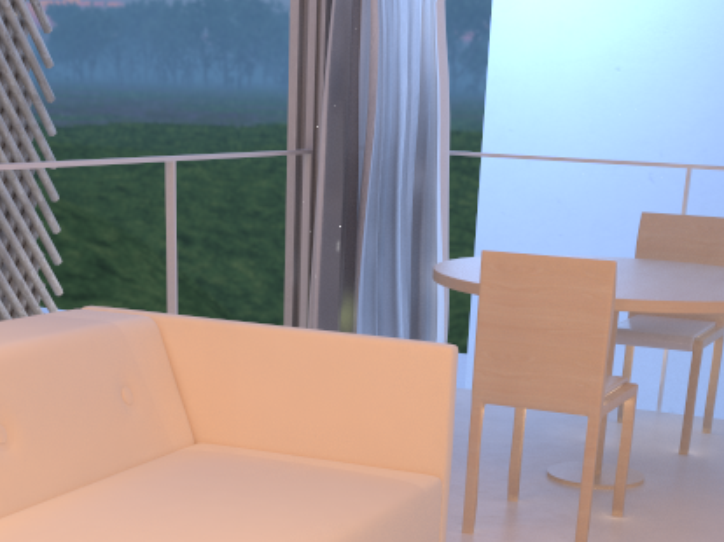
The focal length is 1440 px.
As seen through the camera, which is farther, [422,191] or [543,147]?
[543,147]

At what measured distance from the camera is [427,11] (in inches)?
124

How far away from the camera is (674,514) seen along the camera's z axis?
2.32 metres

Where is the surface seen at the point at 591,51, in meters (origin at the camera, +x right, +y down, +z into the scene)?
(1.36, -1.20, 9.37)

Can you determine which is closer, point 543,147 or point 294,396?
point 294,396

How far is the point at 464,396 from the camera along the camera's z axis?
10.6 ft

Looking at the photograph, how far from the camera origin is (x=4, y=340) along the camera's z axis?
157 centimetres

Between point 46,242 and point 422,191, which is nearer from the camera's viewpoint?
point 422,191

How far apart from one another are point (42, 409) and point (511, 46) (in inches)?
324

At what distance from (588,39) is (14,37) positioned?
4.62m

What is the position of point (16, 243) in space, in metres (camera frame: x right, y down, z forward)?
(-1.23, -0.08, 5.39)

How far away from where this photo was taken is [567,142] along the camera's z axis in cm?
946

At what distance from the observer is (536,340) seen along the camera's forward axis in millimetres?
2102

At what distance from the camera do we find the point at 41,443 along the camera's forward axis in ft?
5.03

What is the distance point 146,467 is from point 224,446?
6.1 inches

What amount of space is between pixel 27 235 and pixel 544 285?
12.1 feet

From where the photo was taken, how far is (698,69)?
9125 mm

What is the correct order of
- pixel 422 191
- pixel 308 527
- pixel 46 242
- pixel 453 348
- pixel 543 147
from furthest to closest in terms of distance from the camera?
pixel 543 147, pixel 46 242, pixel 422 191, pixel 453 348, pixel 308 527

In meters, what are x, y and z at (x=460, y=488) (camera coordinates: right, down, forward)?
(0.17, 0.36, 2.44)

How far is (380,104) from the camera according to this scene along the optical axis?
3203 mm

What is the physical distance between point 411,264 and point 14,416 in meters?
1.73

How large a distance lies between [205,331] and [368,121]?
58.4 inches

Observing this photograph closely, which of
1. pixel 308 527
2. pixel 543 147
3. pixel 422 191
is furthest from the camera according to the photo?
pixel 543 147
